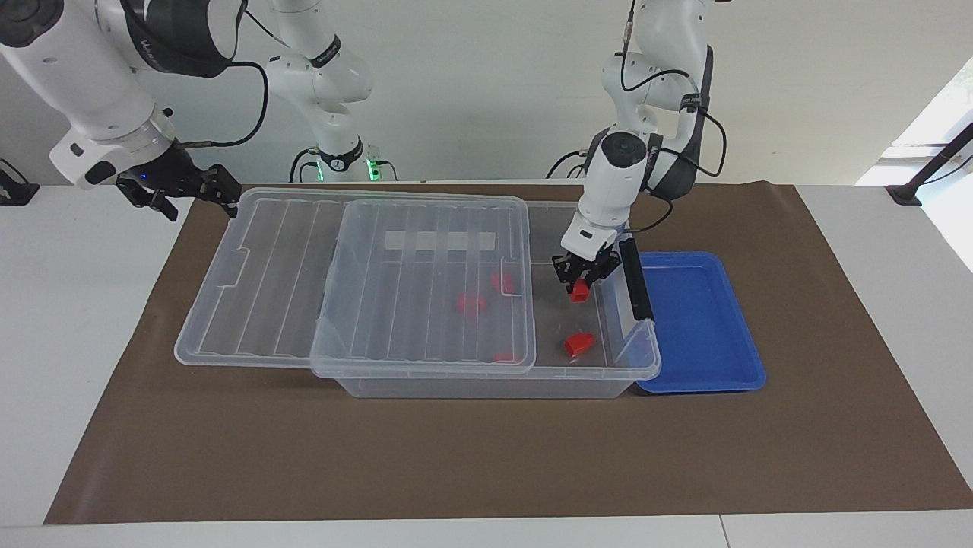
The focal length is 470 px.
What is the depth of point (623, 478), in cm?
82.6
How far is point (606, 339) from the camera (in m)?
0.981
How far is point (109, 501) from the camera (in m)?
0.785
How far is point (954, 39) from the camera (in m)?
1.638
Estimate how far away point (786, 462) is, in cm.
84.7
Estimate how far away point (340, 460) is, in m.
0.835
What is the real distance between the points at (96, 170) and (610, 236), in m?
0.705
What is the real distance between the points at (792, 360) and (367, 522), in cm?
88.6
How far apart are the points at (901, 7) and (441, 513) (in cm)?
206.2
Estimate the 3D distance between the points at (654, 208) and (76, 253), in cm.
139.7
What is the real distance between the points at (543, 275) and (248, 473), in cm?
69.8
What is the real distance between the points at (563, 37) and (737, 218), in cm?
84.3
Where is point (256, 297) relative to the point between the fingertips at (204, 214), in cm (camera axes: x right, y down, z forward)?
4.6, 13.5, 7.5
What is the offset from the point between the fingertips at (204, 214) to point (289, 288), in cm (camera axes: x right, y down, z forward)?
10.0, 12.1, 8.6
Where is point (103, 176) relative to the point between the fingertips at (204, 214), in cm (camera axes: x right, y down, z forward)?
-0.3, -2.0, -19.1
